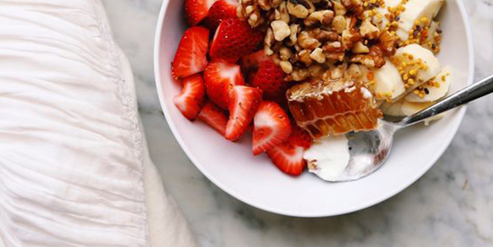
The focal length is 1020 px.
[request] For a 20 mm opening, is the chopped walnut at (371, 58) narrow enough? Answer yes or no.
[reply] Yes.
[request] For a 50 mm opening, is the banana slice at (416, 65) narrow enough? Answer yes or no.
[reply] Yes.
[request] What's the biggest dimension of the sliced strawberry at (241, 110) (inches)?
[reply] My estimate is 1.1 in.
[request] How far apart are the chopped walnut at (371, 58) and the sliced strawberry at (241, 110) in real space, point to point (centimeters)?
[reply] Around 7.0 cm, point to point.
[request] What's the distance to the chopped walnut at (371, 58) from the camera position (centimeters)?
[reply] 51.0 cm from the camera.
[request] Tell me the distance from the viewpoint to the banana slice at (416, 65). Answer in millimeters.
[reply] The camera is 512 mm from the banana slice at (416, 65).
